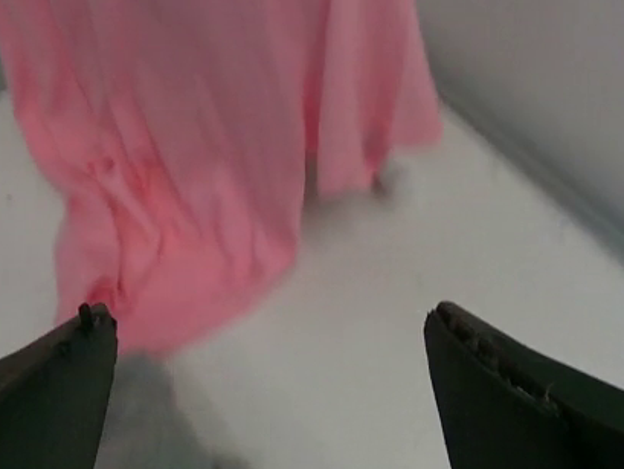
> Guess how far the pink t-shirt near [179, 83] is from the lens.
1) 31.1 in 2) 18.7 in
2
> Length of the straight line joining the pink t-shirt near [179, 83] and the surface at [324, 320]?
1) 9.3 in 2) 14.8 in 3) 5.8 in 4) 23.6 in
1
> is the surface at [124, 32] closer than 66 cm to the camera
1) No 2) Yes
2
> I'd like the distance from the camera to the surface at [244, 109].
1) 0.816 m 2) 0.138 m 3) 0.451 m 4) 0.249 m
3
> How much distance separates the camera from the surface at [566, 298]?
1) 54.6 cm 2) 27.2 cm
1
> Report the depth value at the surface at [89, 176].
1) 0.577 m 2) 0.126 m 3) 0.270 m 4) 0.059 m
1
